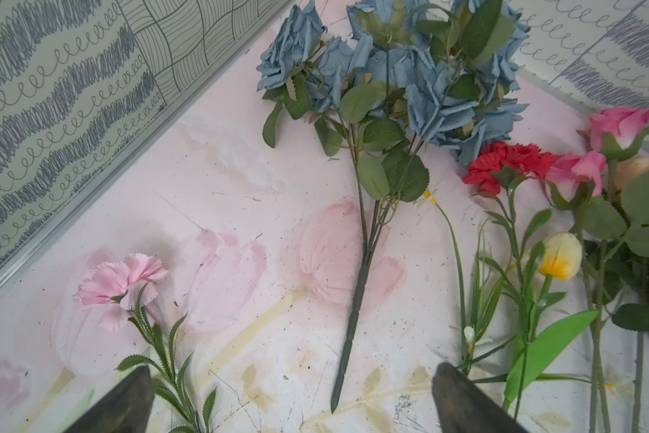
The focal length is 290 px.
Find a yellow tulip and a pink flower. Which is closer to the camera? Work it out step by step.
Yellow tulip: pixel (564, 248), depth ≈ 27.1 cm
Pink flower: pixel (623, 122), depth ≈ 31.2 cm
Comparison: 27.1 < 31.2
Closer to the camera: yellow tulip
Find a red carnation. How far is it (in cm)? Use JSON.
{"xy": [524, 158], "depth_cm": 27.4}
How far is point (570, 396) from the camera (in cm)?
26.9
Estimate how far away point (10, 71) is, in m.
0.232
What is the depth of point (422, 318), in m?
0.284
